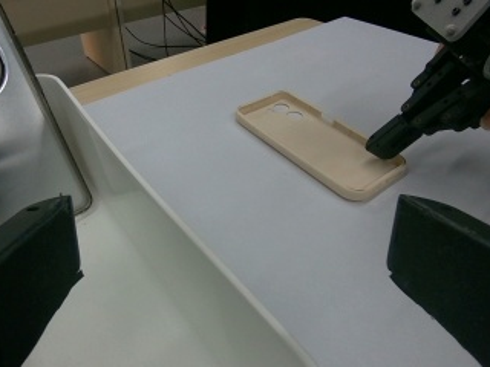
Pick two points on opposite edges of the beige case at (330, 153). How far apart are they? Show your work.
Real size ≈ 17.1 cm
Edges: (246, 106), (388, 185)
Size in pixels = √((388 - 246)² + (185 - 106)²) = 162 px
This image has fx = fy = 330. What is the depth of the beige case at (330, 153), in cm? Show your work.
Depth = focal length × real size / size in pixels = 330 × 17.1 / 162 = 34.8 cm
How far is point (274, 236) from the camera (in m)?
0.256
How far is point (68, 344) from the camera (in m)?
0.196
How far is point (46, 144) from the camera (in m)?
0.249
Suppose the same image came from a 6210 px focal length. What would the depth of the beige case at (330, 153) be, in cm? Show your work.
Depth = focal length × real size / size in pixels = 6210 × 17.1 / 162 = 655.5 cm
